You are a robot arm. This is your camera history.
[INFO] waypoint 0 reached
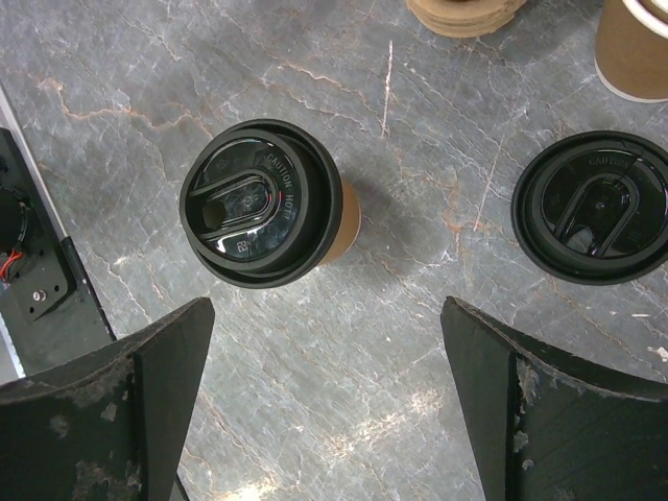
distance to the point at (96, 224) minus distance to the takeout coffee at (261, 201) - 17.6 centimetres
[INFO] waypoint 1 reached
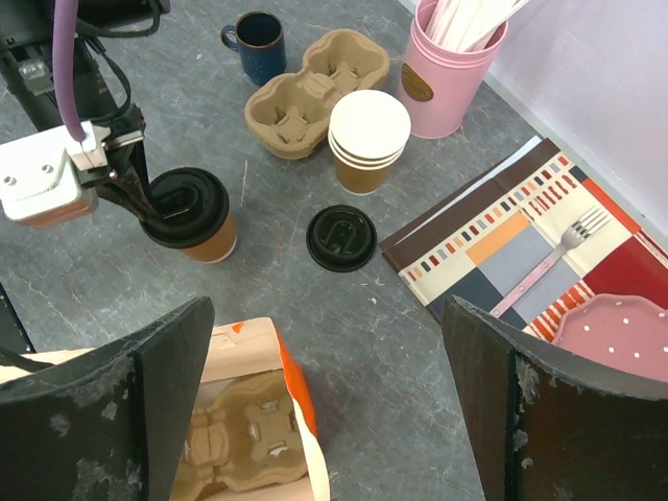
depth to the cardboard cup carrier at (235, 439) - 41.4 centimetres
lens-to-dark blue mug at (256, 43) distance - 56.9 centimetres
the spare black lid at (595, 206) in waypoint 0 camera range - 22.5 centimetres
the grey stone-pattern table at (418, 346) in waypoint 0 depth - 27.3 centimetres
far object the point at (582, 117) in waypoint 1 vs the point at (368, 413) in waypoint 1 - the point at (582, 117) in waypoint 1
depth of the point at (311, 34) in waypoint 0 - 30.6 centimetres
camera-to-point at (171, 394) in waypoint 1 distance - 11.2 centimetres
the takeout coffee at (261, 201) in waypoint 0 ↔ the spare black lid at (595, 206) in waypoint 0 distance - 18.3 centimetres
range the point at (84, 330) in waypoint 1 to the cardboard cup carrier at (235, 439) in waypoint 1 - 22.6 centimetres
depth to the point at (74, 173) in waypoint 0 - 38.9 centimetres
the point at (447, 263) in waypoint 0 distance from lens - 26.7 centimetres
